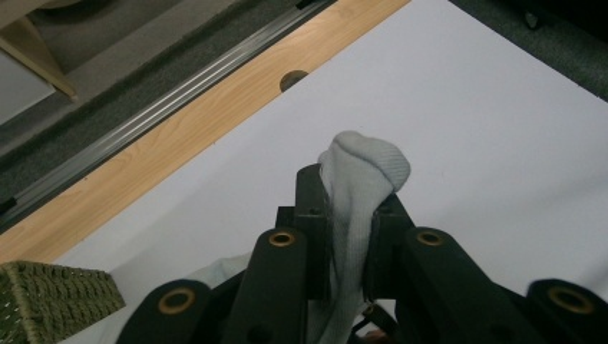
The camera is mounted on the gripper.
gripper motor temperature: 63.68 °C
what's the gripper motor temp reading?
The gripper motor temperature is 63.68 °C.
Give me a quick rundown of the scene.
A black gripper is holding a soft grey item over a plain white surface. A green woven basket is partly in view at the lower left. Beyond the white surface there's a light wood strip, a metal rail and grey carpet.
Compute the norm of the vector from the surface at 426,235 to the surface at 311,171. (Unit: cm) Tell me briefly.
The distance is about 5.1 cm.
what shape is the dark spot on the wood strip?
round, like a disc
What distance separates the cloth at 362,172 from the surface at 529,121 (cm)? Tell me briefly.
The distance is about 38.5 cm.
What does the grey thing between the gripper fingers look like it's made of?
It looks like soft knitted fabric.
